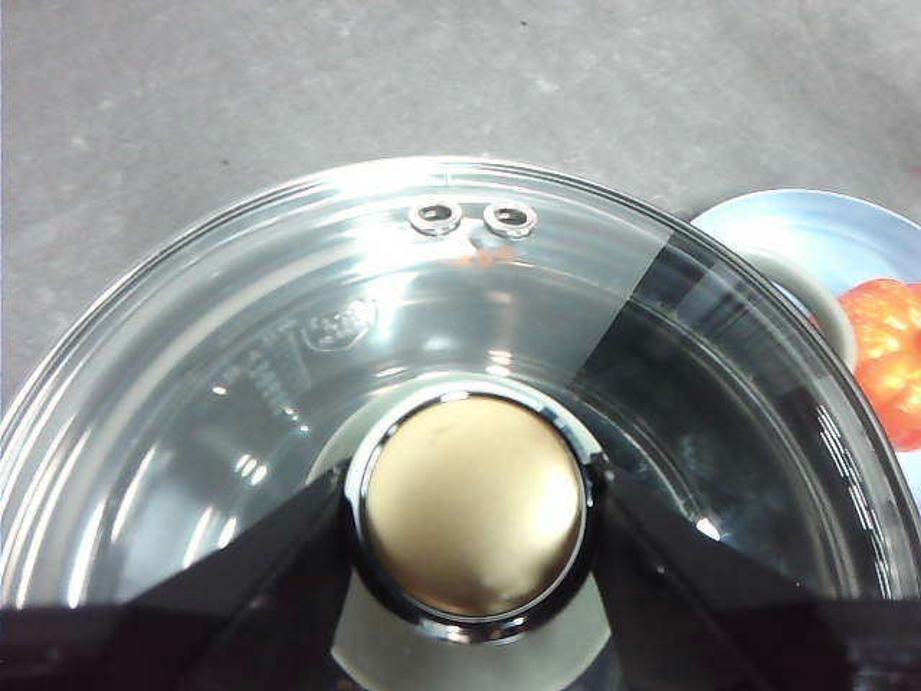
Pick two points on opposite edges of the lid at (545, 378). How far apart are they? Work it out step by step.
Real size ≈ 20.2 cm
Edges: (28, 385), (848, 375)
Apparent size = √((848 − 28)² + (385 − 375)²) = 820 px
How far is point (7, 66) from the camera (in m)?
0.42
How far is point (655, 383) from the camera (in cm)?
19.0
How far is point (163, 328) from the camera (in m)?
0.17
